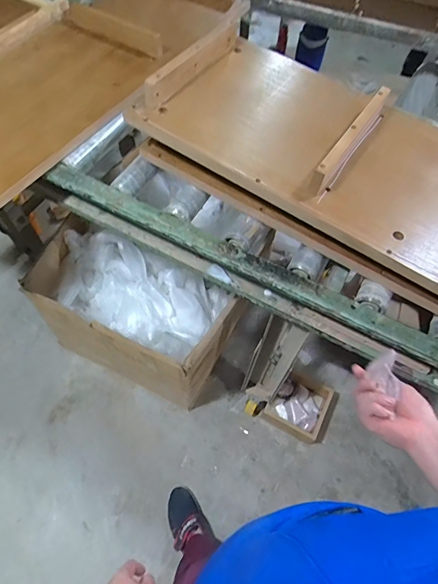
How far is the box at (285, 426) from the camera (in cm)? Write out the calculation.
Edge pixels: (266, 406), (323, 438)
Physical size ~ 23.1 cm
Size in pixels = sqrt((323 - 266)**2 + (438 - 406)**2) = 65 px
Focal length ~ 390 px
Distance from the camera = focal length * physical size / size in pixels = 390 * 23.1 / 65 = 138.6 cm
